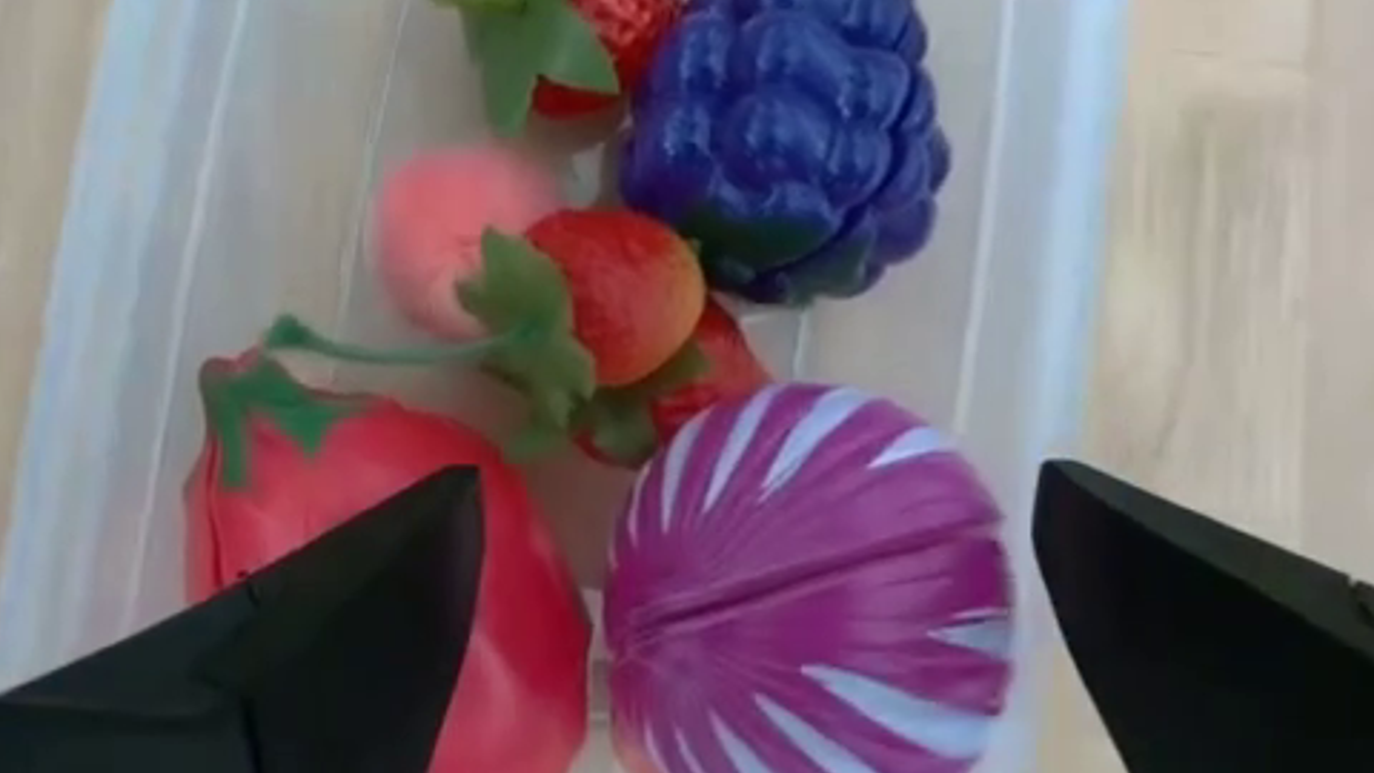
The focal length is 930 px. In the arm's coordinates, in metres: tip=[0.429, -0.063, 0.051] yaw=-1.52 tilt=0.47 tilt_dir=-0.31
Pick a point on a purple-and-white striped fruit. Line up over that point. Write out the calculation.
Purple-and-white striped fruit: pixel (808, 576)
Where the gripper would land: (758, 503)
Gap right in the picture ≈ 0.003 m
Gap up in the picture ≈ -0.007 m
Picture right, in the arm's axes = (cos(yaw), sin(yaw)) = (cos(-1.52), sin(-1.52)) = (0.051, -0.999)
Picture up, in the arm's axes = (-sin(yaw), cos(yaw)) = (0.999, 0.051)
Move = gap right × picture right + gap up × picture up = 0.003 × (0.051, -0.999) + (-0.007) × (0.999, 0.051) = (-0.007, -0.003) m
New position = tip + move = (0.429, -0.063) + (-0.007, -0.003) = (0.422, -0.066) m
Length of the move = √((-0.007)² + (-0.003)²) = 0.008 m
Lined up already (within 0.02 m)? 0.008 < 0.02, so yes
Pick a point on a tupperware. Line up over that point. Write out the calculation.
Tupperware: pixel (284, 75)
Where the gripper would land: (758, 503)
Gap right in the picture ≈ -0.067 m
Gap up in the picture ≈ 0.066 m
Picture right, in the arm's axes = (cos(yaw), sin(yaw)) = (cos(-1.52), sin(-1.52)) = (0.051, -0.999)
Picture up, in the arm's axes = (-sin(yaw), cos(yaw)) = (0.999, 0.051)
Move = gap right × picture right + gap up × picture up = -0.067 × (0.051, -0.999) + 0.066 × (0.999, 0.051) = (0.063, 0.070) m
New position = tip + move = (0.429, -0.063) + (0.063, 0.070) = (0.492, 0.007) m
Length of the move = √(0.063² + 0.070²) = 0.094 m
Lined up already (within 0.02 m)? 0.094 ≥ 0.02, so no
